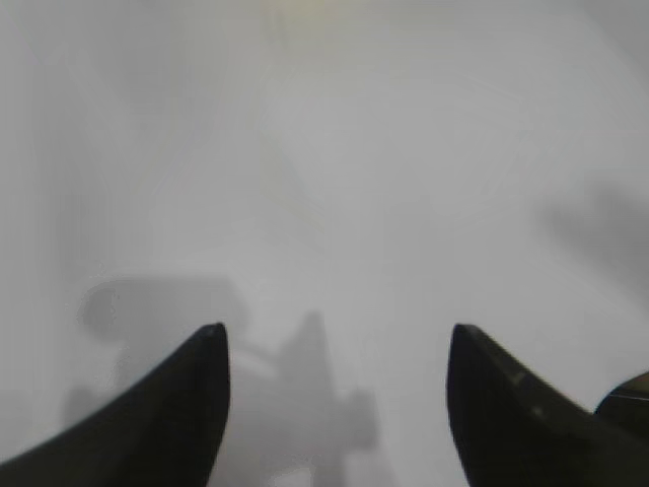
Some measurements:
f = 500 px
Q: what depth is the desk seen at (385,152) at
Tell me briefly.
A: About 29.6 cm.
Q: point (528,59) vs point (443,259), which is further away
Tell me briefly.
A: Point (528,59).
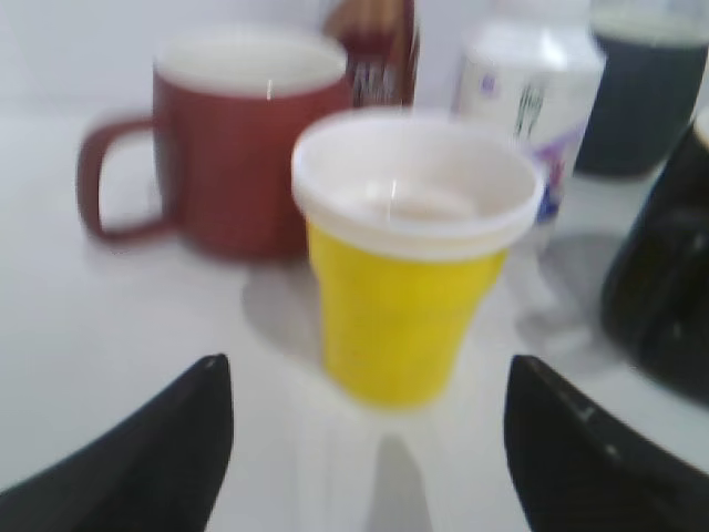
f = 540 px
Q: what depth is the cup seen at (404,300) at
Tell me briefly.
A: About 14.6 cm.
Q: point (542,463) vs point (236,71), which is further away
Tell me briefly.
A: Point (236,71).
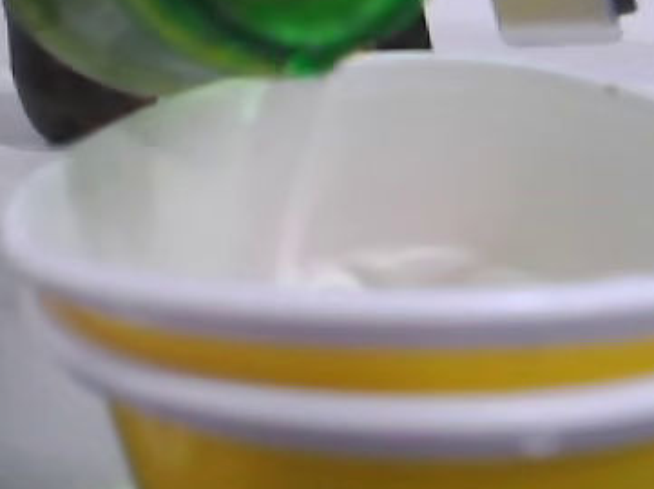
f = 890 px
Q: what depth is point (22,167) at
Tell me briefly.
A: About 39.1 cm.
